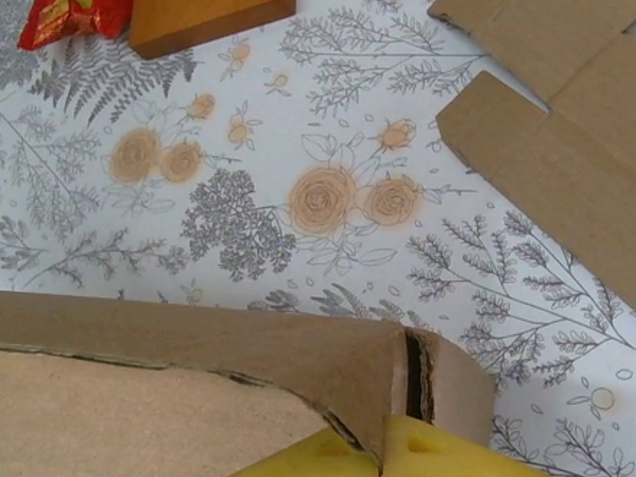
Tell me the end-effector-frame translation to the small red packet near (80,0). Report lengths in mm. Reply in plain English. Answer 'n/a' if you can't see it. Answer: 205 mm left, 54 mm up and 360 mm forward in the gripper frame.
